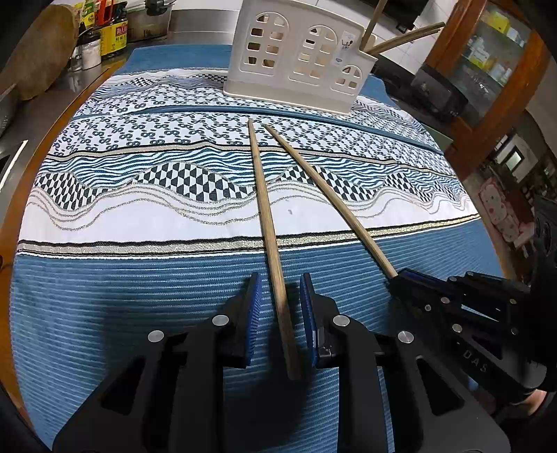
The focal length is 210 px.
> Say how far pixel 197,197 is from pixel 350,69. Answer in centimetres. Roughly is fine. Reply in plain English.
Pixel 197,197 and pixel 350,69 are 25 cm apart.
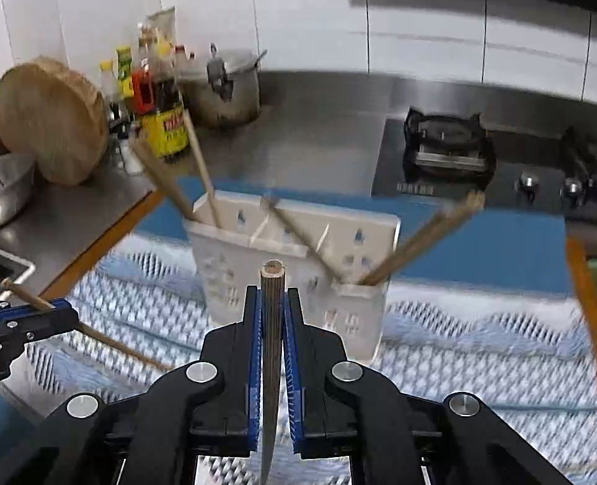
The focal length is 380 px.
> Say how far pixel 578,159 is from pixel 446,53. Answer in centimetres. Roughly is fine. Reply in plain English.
Pixel 578,159 and pixel 446,53 are 45 cm apart.
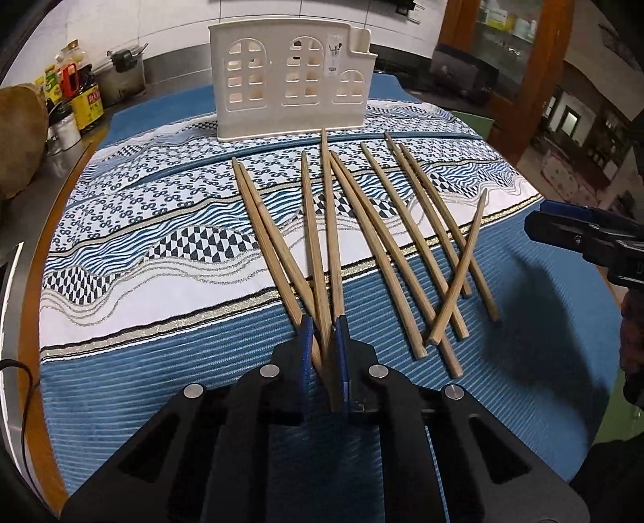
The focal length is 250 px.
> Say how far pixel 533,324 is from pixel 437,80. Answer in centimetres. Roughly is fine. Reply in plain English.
Pixel 533,324 and pixel 437,80 are 119 cm apart.
